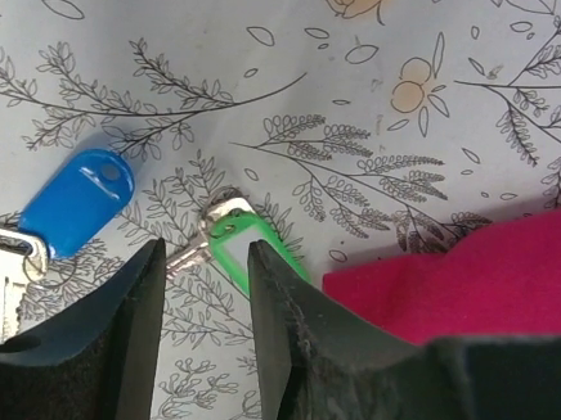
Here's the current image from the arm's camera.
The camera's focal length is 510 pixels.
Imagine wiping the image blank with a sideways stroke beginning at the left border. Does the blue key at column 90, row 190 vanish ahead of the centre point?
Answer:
yes
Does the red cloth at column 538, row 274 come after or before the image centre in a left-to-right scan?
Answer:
after
